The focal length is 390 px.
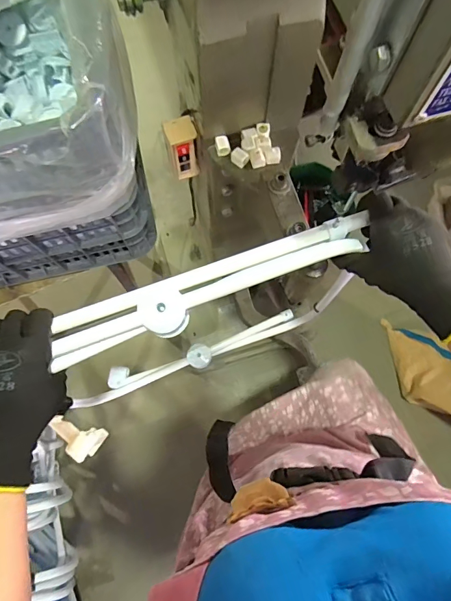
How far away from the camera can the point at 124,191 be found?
580mm

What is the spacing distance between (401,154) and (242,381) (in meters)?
1.192

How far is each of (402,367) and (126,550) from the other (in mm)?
1126

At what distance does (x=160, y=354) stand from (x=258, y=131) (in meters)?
0.972

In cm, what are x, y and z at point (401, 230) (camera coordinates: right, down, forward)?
(16.8, -6.8, 37.5)

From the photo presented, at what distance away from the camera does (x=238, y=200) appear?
781 millimetres

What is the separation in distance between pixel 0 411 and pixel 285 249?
308 mm

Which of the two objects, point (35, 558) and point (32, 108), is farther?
point (35, 558)

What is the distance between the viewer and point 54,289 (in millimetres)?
1582

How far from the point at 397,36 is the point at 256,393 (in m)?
1.339

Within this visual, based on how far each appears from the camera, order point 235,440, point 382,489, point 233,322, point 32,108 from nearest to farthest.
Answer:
point 382,489 < point 32,108 < point 235,440 < point 233,322

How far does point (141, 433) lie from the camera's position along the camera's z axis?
4.460ft

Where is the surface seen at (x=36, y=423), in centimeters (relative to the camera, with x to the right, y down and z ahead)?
(-17.3, 11.3, 35.8)

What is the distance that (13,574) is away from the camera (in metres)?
0.314

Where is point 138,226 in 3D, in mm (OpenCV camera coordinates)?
(-158, -136, 714)

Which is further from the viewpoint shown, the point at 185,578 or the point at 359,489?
the point at 359,489

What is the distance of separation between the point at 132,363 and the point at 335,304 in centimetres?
78.6

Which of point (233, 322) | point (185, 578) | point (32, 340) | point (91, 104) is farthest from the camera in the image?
point (233, 322)

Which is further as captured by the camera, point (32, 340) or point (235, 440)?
point (235, 440)

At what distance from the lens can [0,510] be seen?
12.51 inches

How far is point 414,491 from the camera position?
0.235 metres

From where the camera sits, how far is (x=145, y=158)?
60.48 inches

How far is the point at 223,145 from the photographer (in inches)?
23.99
